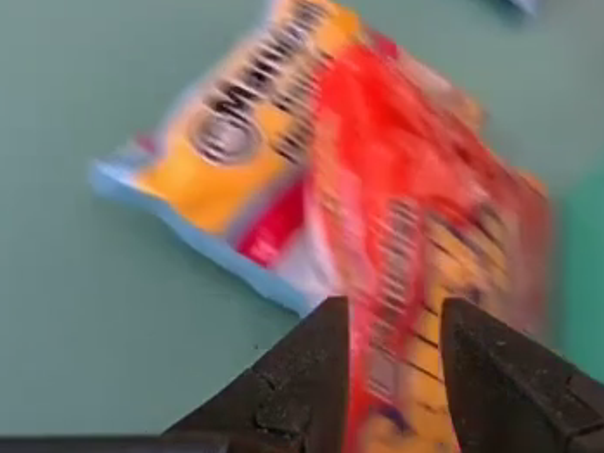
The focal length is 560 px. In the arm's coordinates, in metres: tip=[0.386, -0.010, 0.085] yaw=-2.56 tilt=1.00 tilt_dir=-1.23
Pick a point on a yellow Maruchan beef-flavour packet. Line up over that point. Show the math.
Yellow Maruchan beef-flavour packet: at (212, 172)
Where the gripper would land: (281, 431)
Gap right in the image ≈ -0.037 m
Gap up in the image ≈ 0.067 m
Image right, in the arm's axes = (cos(yaw), sin(yaw)) = (cos(-2.56), sin(-2.56)) = (-0.836, -0.549)
Image up, in the arm's axes = (-sin(yaw), cos(yaw)) = (0.549, -0.836)
Move = gap right * image right + gap up * image up = -0.037 * (-0.836, -0.549) + 0.067 * (0.549, -0.836) = (0.068, -0.036) m
Goal = tip + move = (0.386, -0.010) + (0.068, -0.036) = (0.454, -0.046) m
Distance to move = sqrt(0.068^2 + (-0.036)^2) = 0.077 m
Lined up to begin with (within 0.02 m)? 0.077 >= 0.02, so no
